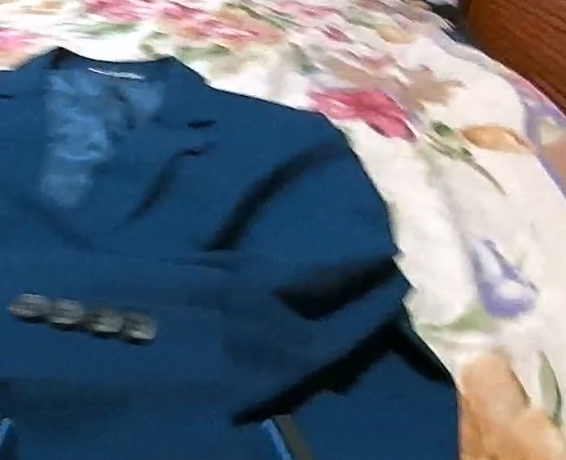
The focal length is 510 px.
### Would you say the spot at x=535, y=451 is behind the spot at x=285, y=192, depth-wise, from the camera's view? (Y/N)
N.

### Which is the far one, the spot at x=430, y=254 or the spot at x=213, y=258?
The spot at x=430, y=254.

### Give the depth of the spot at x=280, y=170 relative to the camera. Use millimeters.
Approximately 380 mm.

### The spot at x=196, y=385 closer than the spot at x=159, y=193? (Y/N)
Y.

